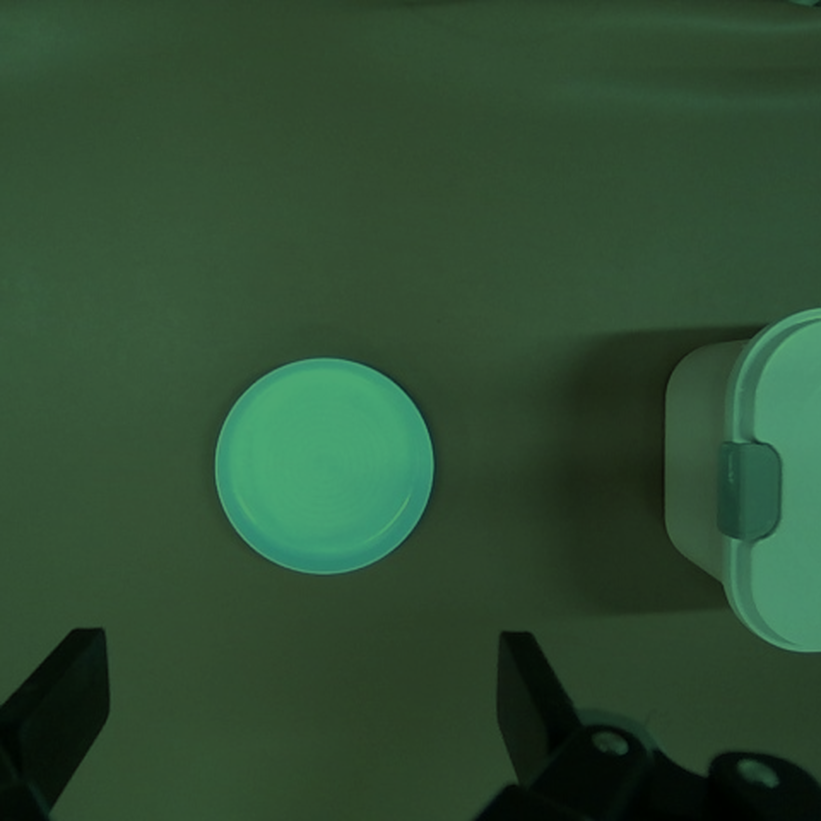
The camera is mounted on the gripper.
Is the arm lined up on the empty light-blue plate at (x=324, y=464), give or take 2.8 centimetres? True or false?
true
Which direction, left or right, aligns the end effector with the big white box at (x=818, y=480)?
right
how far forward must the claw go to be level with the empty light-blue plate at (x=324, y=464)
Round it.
41 centimetres
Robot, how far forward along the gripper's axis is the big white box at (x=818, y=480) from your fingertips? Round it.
28 centimetres
